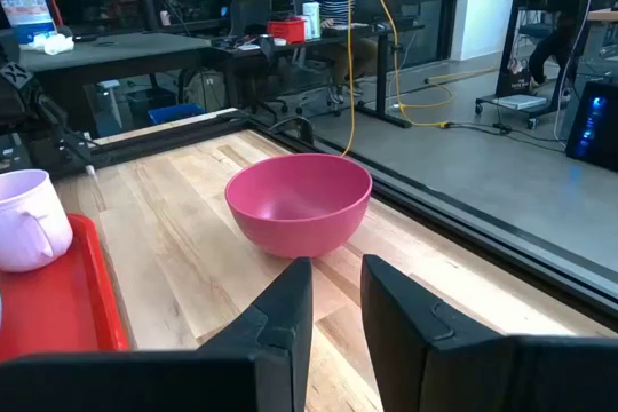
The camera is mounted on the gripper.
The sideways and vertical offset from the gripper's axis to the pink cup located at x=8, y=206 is 29 centimetres left and 7 centimetres down.
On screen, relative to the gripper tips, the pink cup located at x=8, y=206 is higher.
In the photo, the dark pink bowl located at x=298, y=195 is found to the left of the gripper.
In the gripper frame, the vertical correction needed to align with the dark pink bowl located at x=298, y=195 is 9 centimetres down.
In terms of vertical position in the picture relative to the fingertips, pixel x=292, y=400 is further down.
